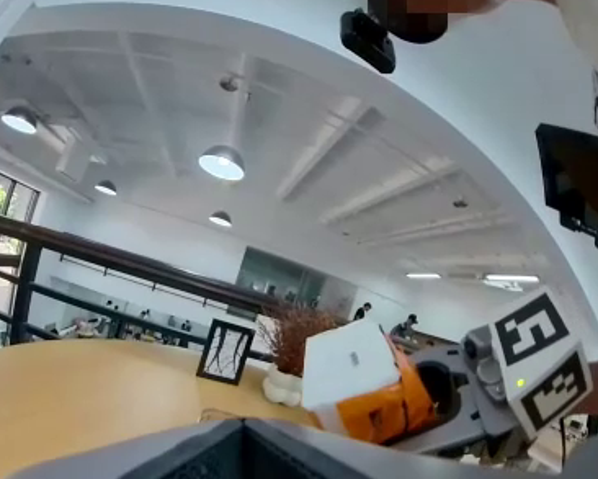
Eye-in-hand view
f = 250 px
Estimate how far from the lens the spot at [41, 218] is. Along the camera's viewing axis, the spot at [41, 218] is 3.73 m out.
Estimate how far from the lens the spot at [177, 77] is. Along the camera's viewing axis, the spot at [177, 77] is 2.94 m out.
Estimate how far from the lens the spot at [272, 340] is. Along the camera's viewing axis, the spot at [272, 340] is 0.52 m out.
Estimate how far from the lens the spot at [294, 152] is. Along the camera's viewing axis, the spot at [294, 152] is 4.59 m out.
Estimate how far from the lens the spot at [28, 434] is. Along the camera's viewing axis, the spot at [28, 434] is 0.11 m out.
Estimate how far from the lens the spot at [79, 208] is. Along the camera's viewing axis, the spot at [79, 208] is 4.56 m out.
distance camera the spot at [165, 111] Looking through the camera, the spot at [165, 111] is about 3.63 m away.
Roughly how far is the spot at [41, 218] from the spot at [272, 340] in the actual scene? The direct distance between the spot at [41, 218] and the spot at [272, 340] works out to 6.43 m.
